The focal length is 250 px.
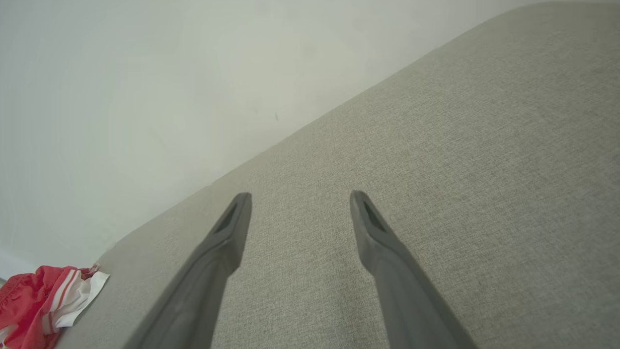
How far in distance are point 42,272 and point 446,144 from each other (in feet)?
2.20

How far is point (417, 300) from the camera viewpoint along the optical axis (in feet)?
0.20

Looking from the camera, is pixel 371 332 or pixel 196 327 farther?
pixel 371 332

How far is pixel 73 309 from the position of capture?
0.37 metres

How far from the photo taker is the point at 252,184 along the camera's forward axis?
1.185 ft

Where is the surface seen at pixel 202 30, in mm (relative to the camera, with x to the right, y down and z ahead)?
(-212, -283, 498)

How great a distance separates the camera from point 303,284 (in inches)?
7.48

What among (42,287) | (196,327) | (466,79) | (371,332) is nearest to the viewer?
(196,327)

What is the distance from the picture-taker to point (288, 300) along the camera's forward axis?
18.7 centimetres

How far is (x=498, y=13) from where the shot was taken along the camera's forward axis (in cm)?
48.5

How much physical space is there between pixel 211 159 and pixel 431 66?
0.54 meters

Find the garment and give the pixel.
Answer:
[31, 304]

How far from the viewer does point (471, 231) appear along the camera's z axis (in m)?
0.15

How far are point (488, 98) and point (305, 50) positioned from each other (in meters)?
0.39

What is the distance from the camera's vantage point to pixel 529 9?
350mm

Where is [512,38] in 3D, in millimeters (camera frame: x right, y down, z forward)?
(242, -163, 295)

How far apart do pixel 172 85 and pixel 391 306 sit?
0.63 meters

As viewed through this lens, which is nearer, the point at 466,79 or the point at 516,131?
the point at 516,131
